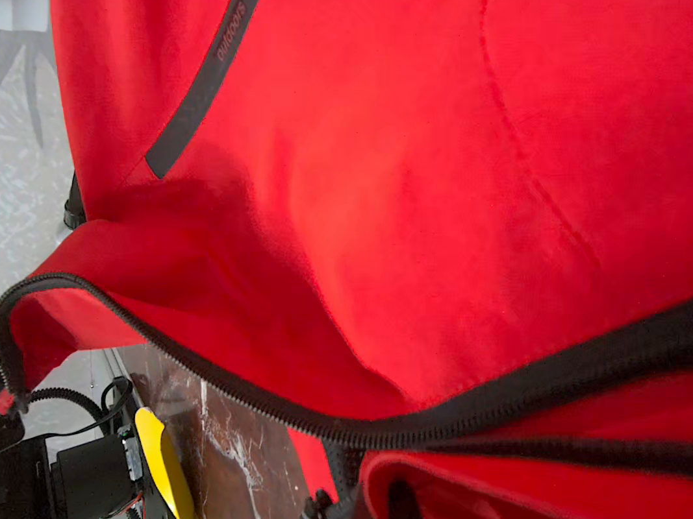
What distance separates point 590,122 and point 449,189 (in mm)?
27

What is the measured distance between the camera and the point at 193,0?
177 millimetres

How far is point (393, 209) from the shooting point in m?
0.094

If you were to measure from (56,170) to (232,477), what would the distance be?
509mm

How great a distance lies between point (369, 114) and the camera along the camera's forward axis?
0.101 m

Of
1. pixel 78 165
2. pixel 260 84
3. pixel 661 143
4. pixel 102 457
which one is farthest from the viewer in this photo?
pixel 102 457

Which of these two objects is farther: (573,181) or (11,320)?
(11,320)

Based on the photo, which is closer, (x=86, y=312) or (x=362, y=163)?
(x=362, y=163)

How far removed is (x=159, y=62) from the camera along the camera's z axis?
0.673 ft

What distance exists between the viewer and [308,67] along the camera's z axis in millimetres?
124

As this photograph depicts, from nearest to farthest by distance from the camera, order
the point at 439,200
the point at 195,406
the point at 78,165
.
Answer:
the point at 439,200
the point at 78,165
the point at 195,406

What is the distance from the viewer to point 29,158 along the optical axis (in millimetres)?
581

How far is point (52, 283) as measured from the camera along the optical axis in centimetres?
17.9

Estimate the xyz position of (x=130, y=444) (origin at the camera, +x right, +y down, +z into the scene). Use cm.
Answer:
(-19.5, 15.7, 41.9)

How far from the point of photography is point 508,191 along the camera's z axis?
0.073m

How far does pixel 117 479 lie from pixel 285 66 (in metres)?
0.401

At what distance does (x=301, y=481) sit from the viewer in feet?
0.647

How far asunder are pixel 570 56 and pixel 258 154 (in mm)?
117

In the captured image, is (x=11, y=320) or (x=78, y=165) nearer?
(x=11, y=320)

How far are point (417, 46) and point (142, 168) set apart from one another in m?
0.197

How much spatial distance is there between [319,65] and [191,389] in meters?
0.255

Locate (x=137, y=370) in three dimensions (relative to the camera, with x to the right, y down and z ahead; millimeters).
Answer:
(-202, 101, 447)

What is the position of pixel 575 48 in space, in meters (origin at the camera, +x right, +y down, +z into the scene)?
(0.035, -0.030, 0.063)
